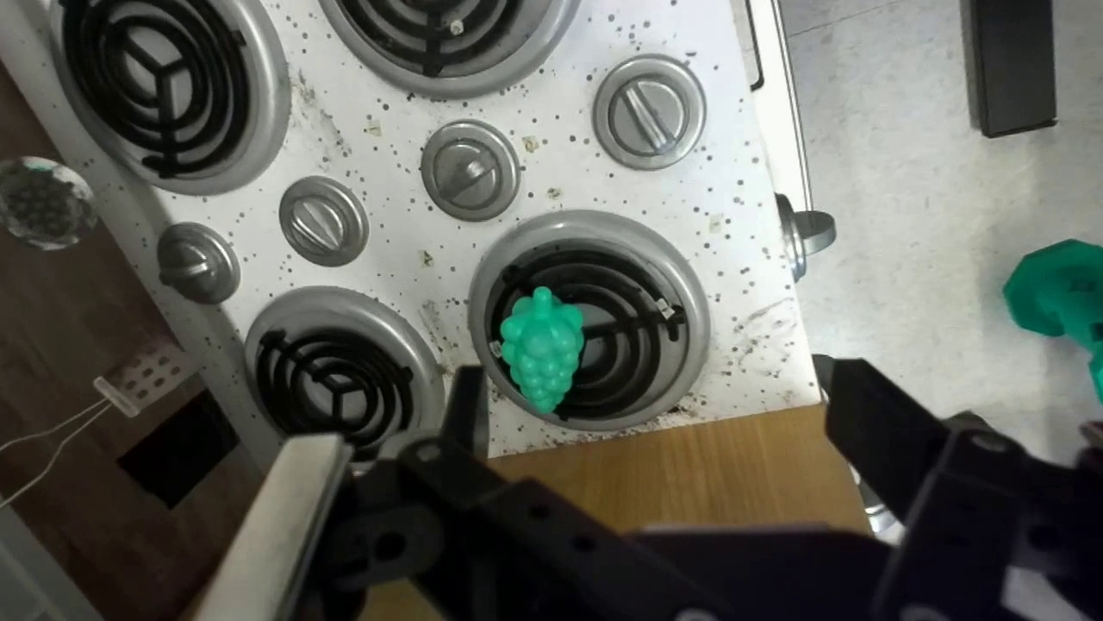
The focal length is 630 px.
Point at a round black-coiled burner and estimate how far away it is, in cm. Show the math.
Position in the image: (327, 360)
Edge pixels: (257, 359), (411, 418)
Span in pixels = √((411 − 257)² + (418 − 359)²) = 165 px
Physical span ≈ 10.5 cm
Distance = focal length × physical span / span in pixels = 630 × 10.5 / 165 = 40.1 cm
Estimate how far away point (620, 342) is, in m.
0.348
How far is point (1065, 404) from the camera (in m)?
0.922
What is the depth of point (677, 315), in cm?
32.9
